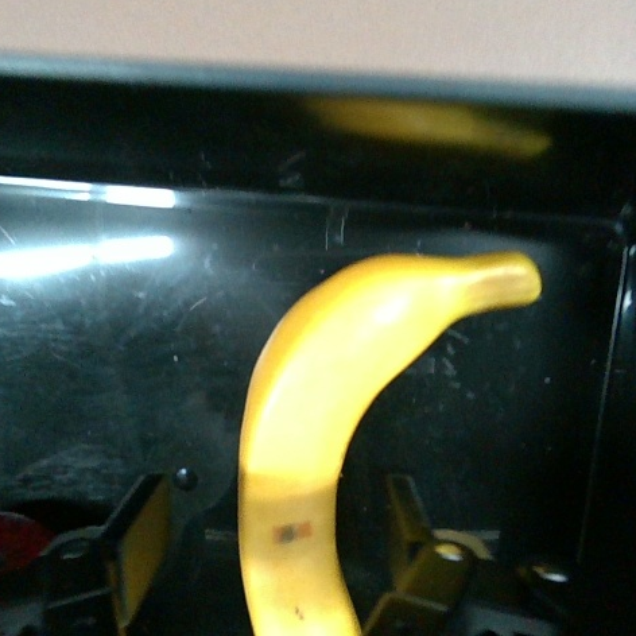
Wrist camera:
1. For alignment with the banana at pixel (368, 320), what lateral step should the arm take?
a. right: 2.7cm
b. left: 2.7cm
a. right: 2.7cm
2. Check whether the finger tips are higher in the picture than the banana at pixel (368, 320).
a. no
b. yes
a. no
